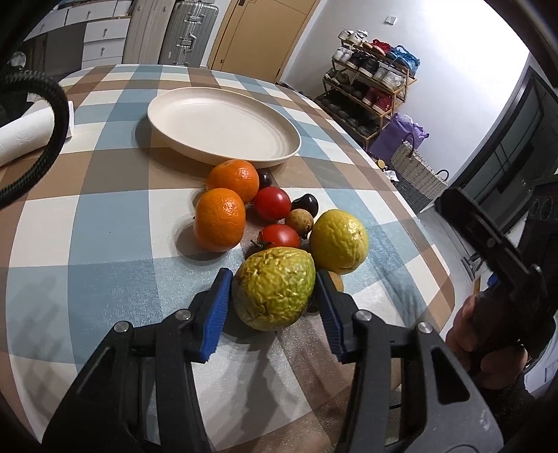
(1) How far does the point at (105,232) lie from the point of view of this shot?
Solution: 11.8 cm
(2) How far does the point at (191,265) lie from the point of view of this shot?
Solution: 13.5 cm
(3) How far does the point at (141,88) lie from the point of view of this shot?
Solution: 27.3 cm
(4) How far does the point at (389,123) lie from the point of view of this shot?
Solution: 124.3 cm
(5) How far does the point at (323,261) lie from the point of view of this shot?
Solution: 15.5 cm
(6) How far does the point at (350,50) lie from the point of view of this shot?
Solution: 125.6 cm
